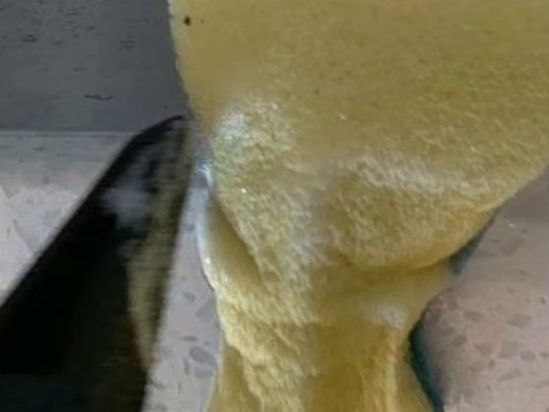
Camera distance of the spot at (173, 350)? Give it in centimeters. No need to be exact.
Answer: 15 centimeters
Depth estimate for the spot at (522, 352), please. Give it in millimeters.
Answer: 147 millimeters
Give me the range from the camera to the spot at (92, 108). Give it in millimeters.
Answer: 162 millimeters
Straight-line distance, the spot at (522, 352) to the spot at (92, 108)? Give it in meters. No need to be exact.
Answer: 0.10 meters
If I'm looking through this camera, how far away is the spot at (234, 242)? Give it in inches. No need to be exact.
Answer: 5 inches
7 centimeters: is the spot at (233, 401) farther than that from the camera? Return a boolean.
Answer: true
